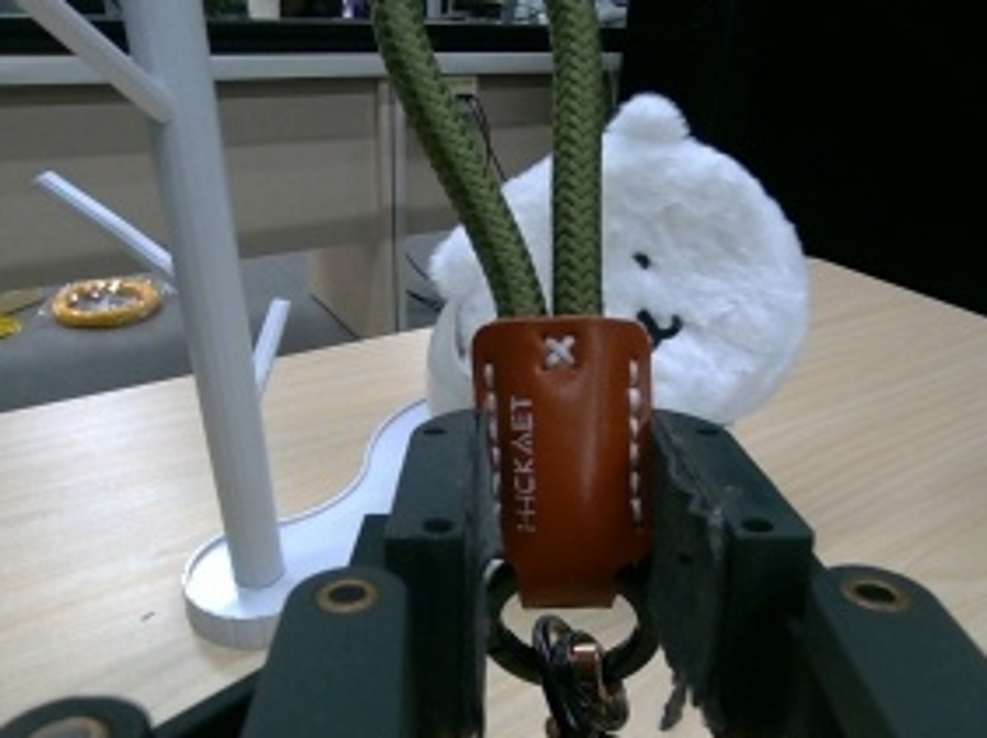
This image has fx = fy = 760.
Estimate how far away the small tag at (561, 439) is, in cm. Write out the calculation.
Actual size ≈ 3.7 cm
Edges: (561, 320), (561, 606)
Size in pixels = 606 - 320 = 286 px
Depth = focal length * actual size / size in pixels = 760 * 3.7 / 286 = 9.8 cm
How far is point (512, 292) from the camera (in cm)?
10.9
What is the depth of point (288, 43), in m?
1.38
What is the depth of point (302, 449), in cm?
40.5
